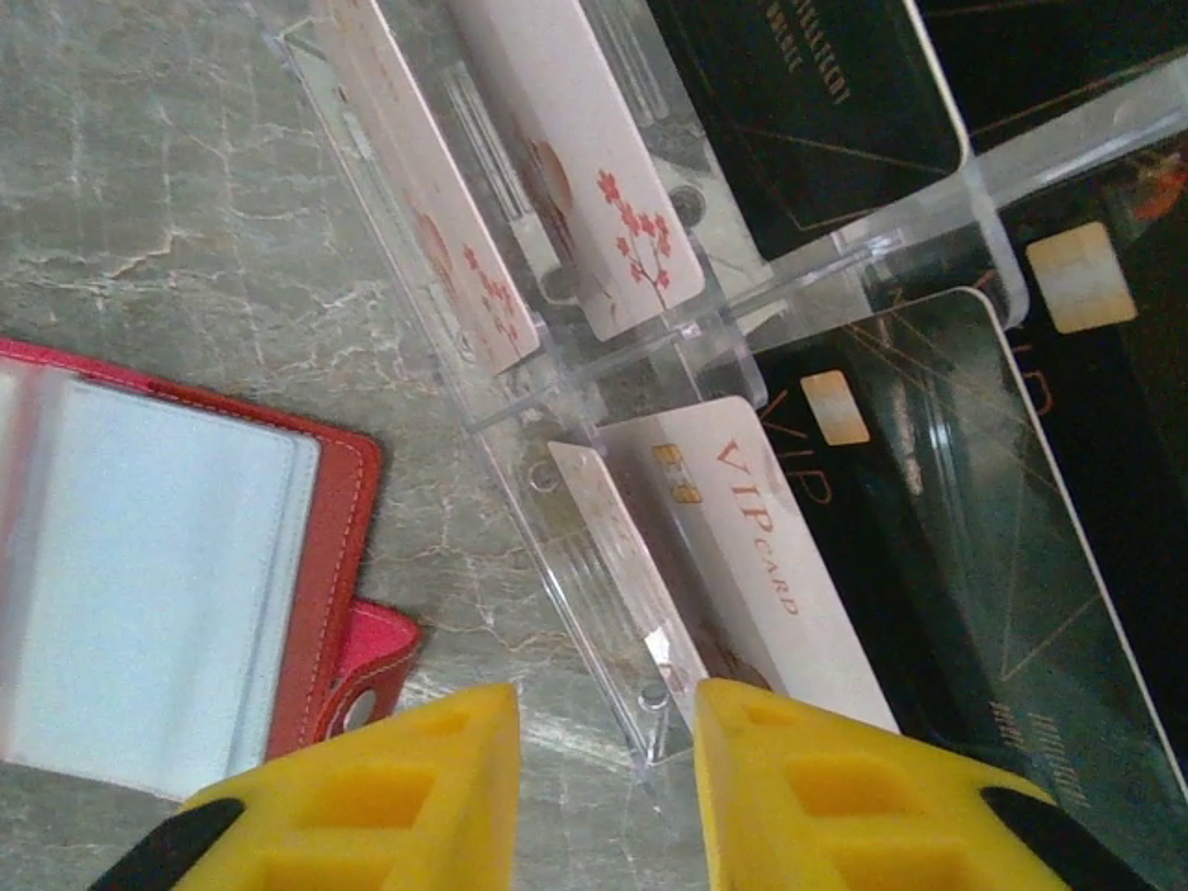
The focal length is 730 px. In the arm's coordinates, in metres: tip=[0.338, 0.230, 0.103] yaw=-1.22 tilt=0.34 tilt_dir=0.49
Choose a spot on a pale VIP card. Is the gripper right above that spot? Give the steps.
Pale VIP card: at (761, 559)
Where the gripper would land: (620, 545)
Error right in the picture ~ 0.023 m
Error up in the picture ~ 0.014 m
Picture right, in the arm's axes = (cos(yaw), sin(yaw)) = (cos(-1.22), sin(-1.22)) = (0.344, -0.939)
Picture up, in the arm's axes = (-sin(yaw), cos(yaw)) = (0.939, 0.344)
Move = error right * picture right + error up * picture up = 0.023 * (0.344, -0.939) + 0.014 * (0.939, 0.344) = (0.021, -0.017) m
New position = tip + move = (0.338, 0.230) + (0.021, -0.017) = (0.359, 0.213) m
Distance to move = sqrt(0.021**2 + (-0.017)**2) = 0.027 m
Lined up (within 0.02 m)? 0.027 >= 0.02, so no
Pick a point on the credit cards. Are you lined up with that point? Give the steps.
Credit cards: at (594, 177)
Where the gripper would land: (620, 545)
Error right in the picture ~ -0.002 m
Error up in the picture ~ 0.072 m
Picture right, in the arm's axes = (cos(yaw), sin(yaw)) = (cos(-1.22), sin(-1.22)) = (0.344, -0.939)
Picture up, in the arm's axes = (-sin(yaw), cos(yaw)) = (0.939, 0.344)
Move = error right * picture right + error up * picture up = -0.002 * (0.344, -0.939) + 0.072 * (0.939, 0.344) = (0.067, 0.027) m
New position = tip + move = (0.338, 0.230) + (0.067, 0.027) = (0.405, 0.257) m
Distance to move = sqrt(0.067**2 + 0.027**2) = 0.072 m
Lined up (within 0.02 m)? 0.072 >= 0.02, so no
